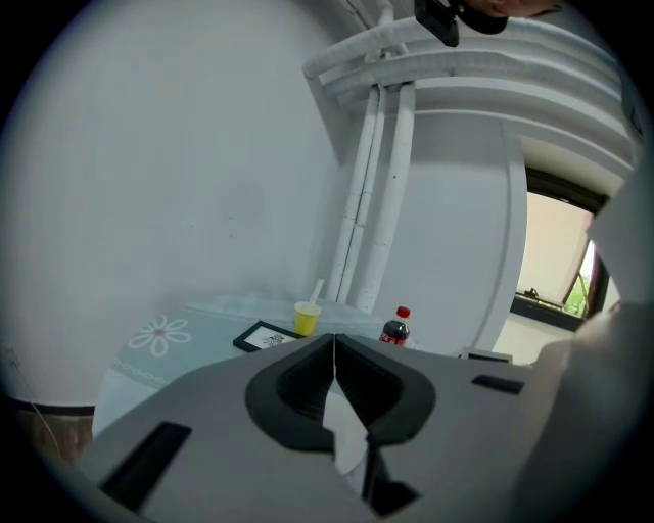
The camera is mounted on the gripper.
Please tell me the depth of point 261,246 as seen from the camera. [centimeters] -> 72.6 cm
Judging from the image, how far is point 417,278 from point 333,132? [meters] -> 1.075 m
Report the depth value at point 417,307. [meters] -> 0.691 m
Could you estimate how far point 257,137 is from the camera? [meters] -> 0.555 m
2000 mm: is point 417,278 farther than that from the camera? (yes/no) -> no
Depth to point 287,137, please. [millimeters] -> 666 mm
